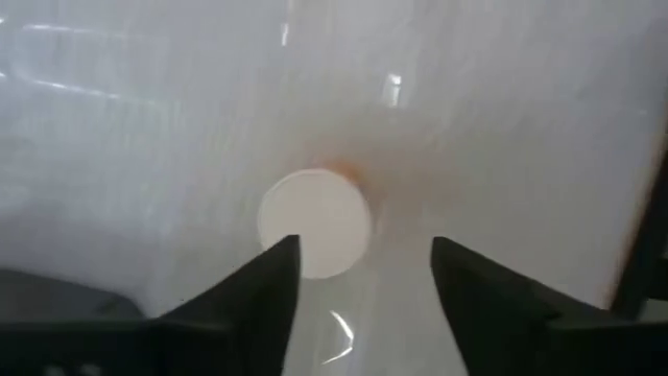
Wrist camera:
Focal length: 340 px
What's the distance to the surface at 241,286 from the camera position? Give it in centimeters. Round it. 7 cm
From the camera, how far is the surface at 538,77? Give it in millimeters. 192 mm
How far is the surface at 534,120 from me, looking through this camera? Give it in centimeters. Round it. 20 cm
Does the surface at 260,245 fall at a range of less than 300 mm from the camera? Yes
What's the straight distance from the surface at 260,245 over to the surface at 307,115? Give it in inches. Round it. 3 in
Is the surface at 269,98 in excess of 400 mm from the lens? No
